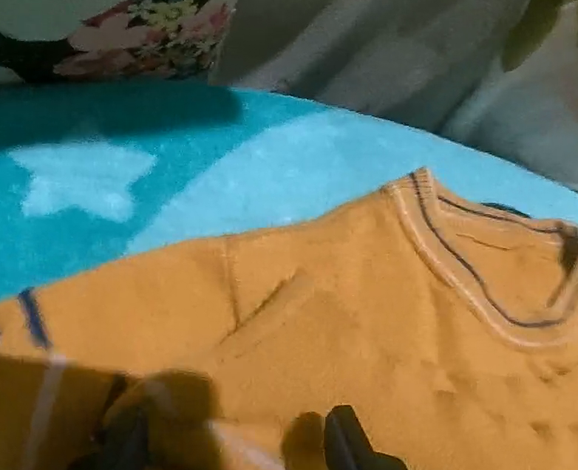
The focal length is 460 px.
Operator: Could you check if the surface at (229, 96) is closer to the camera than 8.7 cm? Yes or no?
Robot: No.
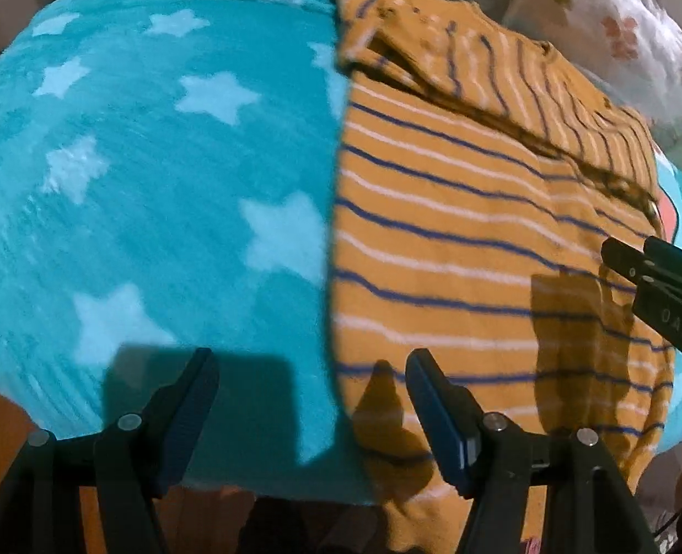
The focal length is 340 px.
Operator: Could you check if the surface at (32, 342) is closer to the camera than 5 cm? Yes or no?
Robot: No.
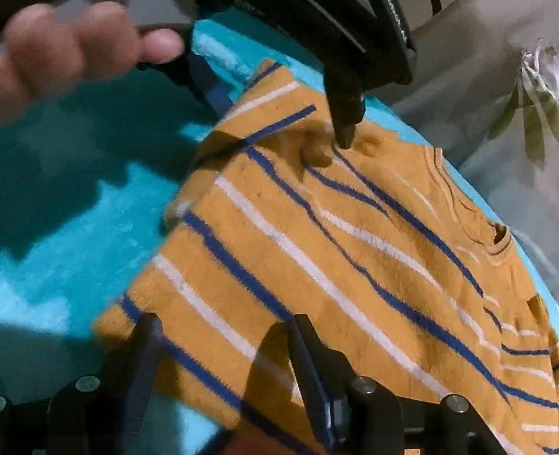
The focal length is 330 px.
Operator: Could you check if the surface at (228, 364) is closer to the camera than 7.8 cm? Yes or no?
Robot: No.
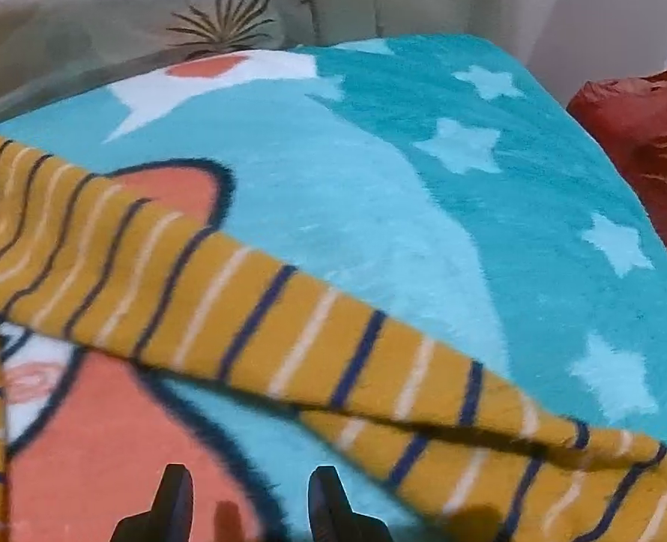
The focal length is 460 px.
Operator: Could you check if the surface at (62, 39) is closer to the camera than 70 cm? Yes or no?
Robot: Yes.
